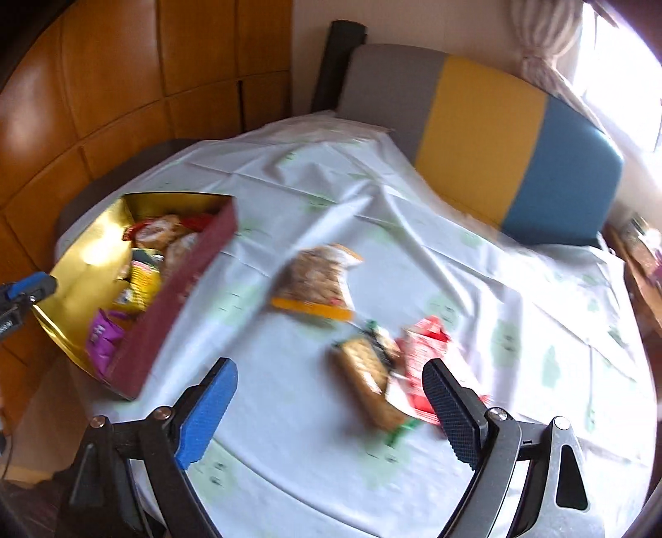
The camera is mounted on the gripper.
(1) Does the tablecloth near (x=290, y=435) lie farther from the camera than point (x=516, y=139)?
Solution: No
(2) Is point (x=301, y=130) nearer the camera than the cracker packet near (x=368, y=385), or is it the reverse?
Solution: The cracker packet near (x=368, y=385)
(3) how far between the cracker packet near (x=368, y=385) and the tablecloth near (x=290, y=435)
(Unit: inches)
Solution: 3.1 inches
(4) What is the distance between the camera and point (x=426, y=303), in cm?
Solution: 27.6 centimetres
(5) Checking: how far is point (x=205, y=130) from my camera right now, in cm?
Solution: 88.4 centimetres
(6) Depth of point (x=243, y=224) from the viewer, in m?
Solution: 0.343 metres
